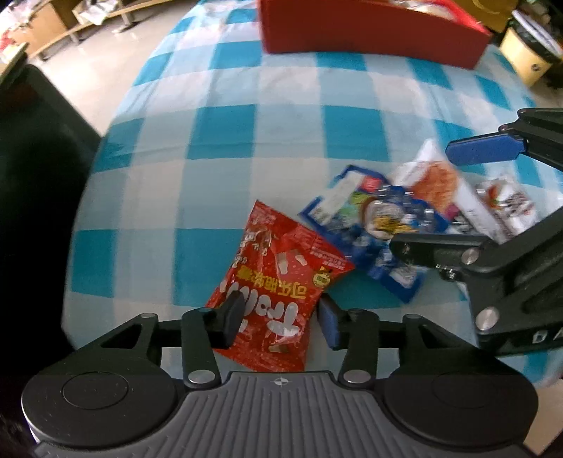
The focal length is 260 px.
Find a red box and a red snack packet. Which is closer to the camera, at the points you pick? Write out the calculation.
Red box: at (294, 26), depth ≈ 19.5 cm
Red snack packet: at (284, 264), depth ≈ 15.5 cm
Compare the depths: 15.5 < 19.5
Closer: red snack packet
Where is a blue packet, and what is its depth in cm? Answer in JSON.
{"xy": [360, 210], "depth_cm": 16.7}
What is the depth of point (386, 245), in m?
0.159
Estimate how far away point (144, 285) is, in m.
0.176
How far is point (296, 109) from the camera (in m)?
0.206
